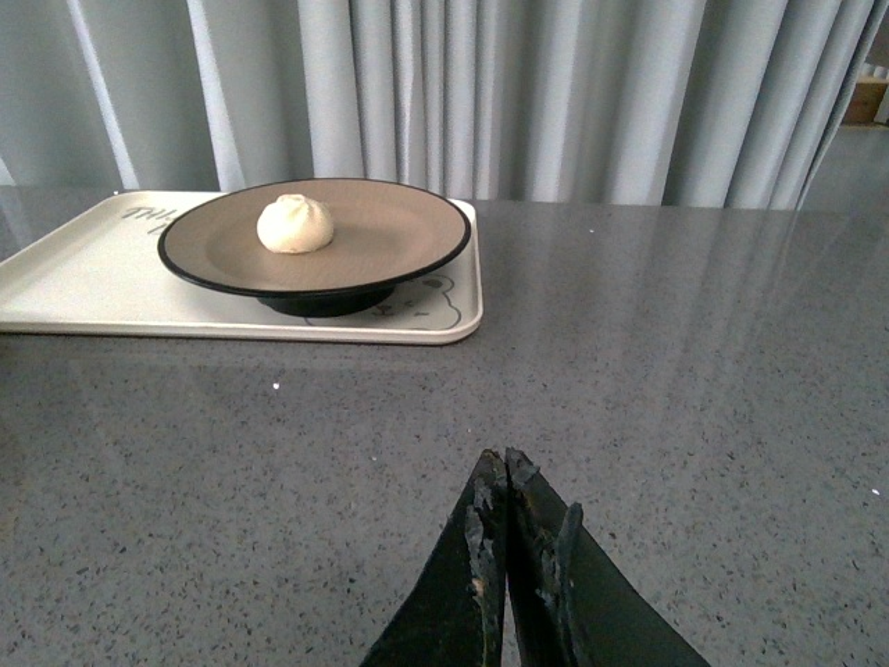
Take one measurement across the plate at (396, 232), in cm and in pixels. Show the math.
Real size ≈ 21.1 cm
Edge pixels: (160, 257), (468, 239)
Size in pixels = √((468 − 160)² + (257 − 239)²) = 309 px
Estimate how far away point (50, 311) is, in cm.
40.2
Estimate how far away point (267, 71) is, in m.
0.58
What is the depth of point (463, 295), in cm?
43.2
